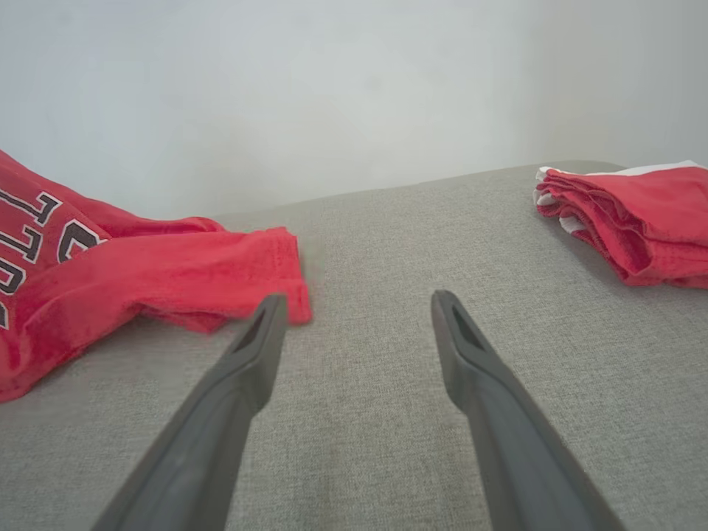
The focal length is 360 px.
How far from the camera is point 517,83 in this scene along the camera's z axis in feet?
1.778

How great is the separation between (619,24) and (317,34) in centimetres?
42.7

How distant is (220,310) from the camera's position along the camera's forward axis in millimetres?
218

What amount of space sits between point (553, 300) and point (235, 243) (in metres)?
0.215

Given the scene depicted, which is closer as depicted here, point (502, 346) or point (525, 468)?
point (525, 468)

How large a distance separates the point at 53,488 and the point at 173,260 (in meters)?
0.139

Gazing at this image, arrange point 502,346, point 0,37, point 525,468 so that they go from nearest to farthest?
point 525,468, point 502,346, point 0,37

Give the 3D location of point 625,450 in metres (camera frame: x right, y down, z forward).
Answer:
(0.119, 0.081, 0.144)

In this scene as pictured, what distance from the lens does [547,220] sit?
0.301 meters

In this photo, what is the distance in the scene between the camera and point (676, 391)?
16.0 cm

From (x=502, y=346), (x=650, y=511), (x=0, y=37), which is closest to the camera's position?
(x=650, y=511)

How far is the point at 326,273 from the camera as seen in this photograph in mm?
278

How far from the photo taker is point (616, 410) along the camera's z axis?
158 mm

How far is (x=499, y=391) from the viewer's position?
73 mm

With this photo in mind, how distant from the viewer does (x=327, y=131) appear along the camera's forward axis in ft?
1.878

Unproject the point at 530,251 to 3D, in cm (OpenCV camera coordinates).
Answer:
(13.3, -1.1, 26.6)

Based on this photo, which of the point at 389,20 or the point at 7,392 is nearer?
the point at 7,392

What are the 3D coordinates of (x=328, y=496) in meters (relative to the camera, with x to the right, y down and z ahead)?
(-0.011, 0.099, 0.148)

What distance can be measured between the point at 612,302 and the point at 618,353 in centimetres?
4.1

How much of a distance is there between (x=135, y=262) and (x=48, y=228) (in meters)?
0.112

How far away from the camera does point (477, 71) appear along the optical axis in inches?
21.05

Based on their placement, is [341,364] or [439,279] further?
[439,279]

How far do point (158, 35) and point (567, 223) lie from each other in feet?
1.833
